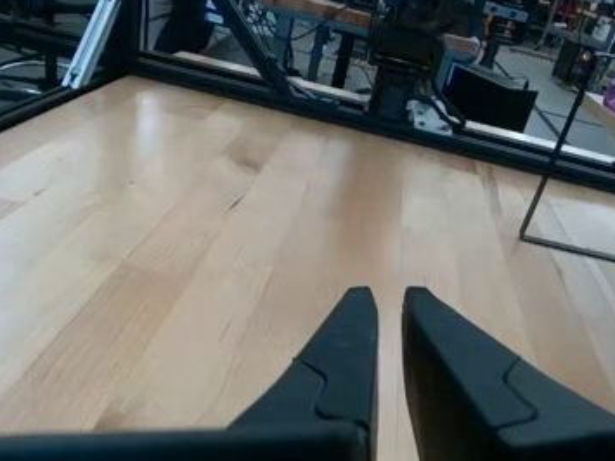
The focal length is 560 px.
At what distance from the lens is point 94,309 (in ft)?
1.088

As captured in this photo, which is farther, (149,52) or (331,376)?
(149,52)

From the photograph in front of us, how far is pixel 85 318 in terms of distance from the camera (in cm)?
32.5

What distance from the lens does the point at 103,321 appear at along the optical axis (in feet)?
1.064

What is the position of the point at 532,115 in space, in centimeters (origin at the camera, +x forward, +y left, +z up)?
(337.9, -138.5, 70.8)

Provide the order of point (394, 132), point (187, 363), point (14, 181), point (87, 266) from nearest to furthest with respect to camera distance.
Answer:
point (187, 363)
point (87, 266)
point (14, 181)
point (394, 132)

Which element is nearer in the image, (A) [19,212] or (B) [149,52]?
(A) [19,212]

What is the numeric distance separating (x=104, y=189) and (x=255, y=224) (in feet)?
0.420

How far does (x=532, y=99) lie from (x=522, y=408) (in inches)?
127.35

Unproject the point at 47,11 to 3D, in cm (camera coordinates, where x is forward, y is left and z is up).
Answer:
(76.4, 35.3, 29.8)

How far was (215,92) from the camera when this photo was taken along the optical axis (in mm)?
758

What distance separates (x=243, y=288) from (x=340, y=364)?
0.310 meters

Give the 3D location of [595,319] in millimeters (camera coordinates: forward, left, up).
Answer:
(431, -226, -70)

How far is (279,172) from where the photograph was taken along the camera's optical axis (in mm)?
565

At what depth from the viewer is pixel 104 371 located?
11.48 inches

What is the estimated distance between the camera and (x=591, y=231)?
59.2 cm

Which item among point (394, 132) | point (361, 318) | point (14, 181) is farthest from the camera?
point (394, 132)

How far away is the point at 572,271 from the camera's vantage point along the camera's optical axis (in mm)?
500

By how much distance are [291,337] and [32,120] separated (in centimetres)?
38.8

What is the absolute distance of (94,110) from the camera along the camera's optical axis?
0.623 meters

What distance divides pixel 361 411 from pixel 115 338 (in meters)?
0.279

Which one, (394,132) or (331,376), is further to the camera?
(394,132)

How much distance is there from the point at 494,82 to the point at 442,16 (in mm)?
2736
